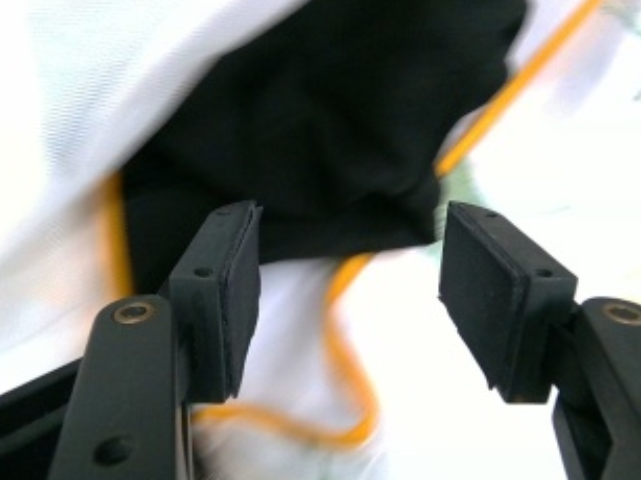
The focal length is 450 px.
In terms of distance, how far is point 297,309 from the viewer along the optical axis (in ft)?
0.491

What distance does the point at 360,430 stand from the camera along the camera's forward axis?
14.3 centimetres

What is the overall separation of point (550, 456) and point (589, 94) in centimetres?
14.4

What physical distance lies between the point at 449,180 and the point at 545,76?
6.9cm

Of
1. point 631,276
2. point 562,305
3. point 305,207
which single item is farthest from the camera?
point 631,276

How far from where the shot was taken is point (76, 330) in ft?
0.452

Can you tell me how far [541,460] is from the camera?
0.145 metres

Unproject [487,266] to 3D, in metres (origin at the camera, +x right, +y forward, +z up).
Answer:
(0.028, 0.075, -0.004)

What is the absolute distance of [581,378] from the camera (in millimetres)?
61

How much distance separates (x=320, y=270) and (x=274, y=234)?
28mm

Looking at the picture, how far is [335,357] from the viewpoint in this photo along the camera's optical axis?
0.485 ft

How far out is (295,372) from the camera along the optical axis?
0.477 feet

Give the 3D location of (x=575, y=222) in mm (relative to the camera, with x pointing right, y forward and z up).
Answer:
(97, 171, 7)

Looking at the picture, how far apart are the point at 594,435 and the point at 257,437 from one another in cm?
10.4

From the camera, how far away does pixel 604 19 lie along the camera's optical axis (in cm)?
20.3

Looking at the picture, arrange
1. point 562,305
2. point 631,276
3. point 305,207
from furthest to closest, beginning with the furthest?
point 631,276 > point 305,207 > point 562,305

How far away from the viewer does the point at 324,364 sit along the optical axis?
0.482 ft

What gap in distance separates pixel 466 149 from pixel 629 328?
12.7cm

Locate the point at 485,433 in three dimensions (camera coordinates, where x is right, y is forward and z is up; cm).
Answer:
(5.3, 14.6, -6.3)

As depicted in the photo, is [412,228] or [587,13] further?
[587,13]

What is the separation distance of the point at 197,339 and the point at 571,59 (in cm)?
20.1

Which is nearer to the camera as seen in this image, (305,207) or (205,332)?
(205,332)
